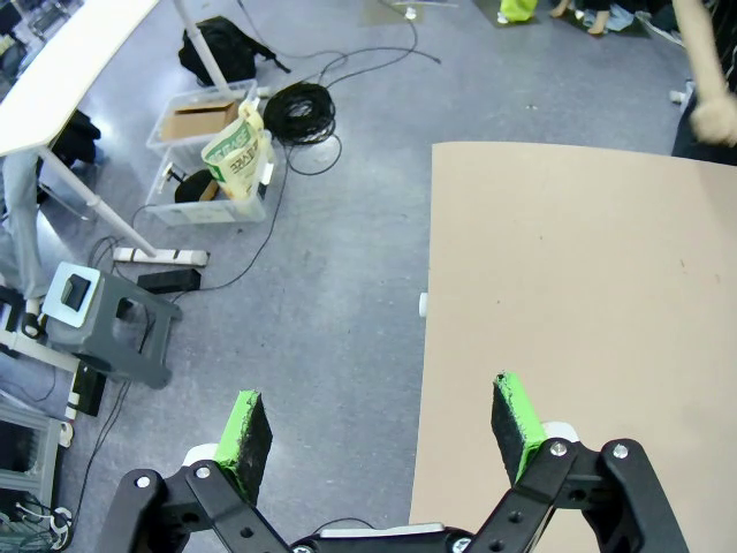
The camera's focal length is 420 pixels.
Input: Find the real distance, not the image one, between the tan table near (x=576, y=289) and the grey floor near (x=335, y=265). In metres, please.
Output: It's about 1.15 m.
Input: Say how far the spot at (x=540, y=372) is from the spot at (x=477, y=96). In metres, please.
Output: Roughly 1.66 m.
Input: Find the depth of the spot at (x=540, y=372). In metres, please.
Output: Its depth is about 0.40 m.
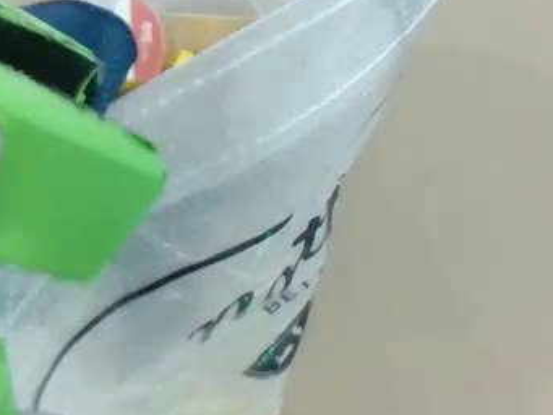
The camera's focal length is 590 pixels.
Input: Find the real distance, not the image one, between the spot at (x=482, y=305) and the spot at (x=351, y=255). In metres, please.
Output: It's about 0.10 m.
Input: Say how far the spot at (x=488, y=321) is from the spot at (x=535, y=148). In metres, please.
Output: Roughly 0.12 m.
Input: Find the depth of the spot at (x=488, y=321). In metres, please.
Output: Its depth is about 0.37 m.
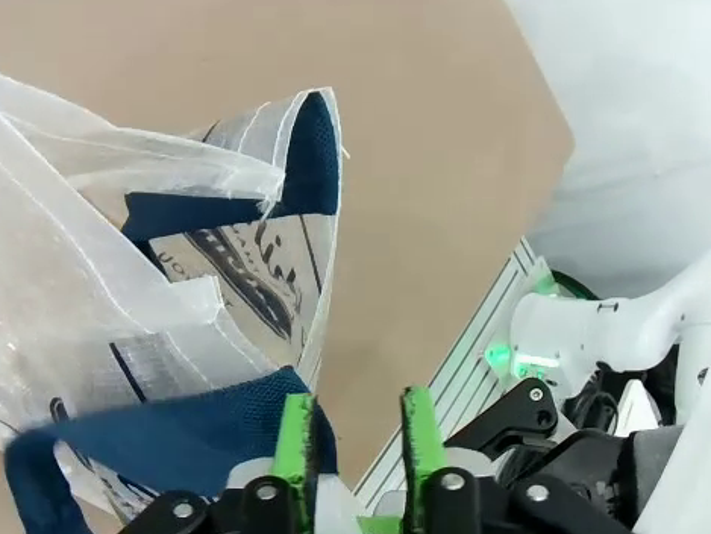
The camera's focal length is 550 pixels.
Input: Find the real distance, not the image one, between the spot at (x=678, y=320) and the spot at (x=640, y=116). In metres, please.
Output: It's about 0.55 m.
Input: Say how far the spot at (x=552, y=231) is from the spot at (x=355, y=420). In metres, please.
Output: Roughly 1.17 m.
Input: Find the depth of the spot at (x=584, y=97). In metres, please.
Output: Its depth is about 1.11 m.
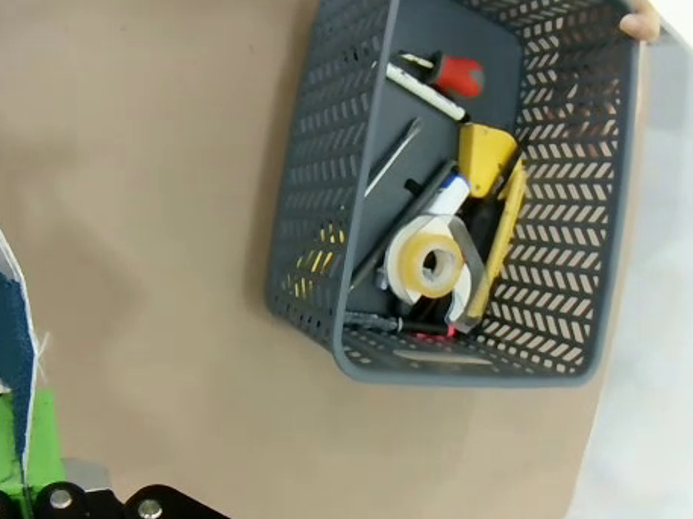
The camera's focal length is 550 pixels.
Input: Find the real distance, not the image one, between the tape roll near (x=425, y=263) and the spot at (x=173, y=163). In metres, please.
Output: It's about 0.19 m.
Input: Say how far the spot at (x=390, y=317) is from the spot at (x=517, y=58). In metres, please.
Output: Roughly 0.24 m.
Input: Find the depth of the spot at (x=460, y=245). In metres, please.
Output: Its depth is about 0.39 m.
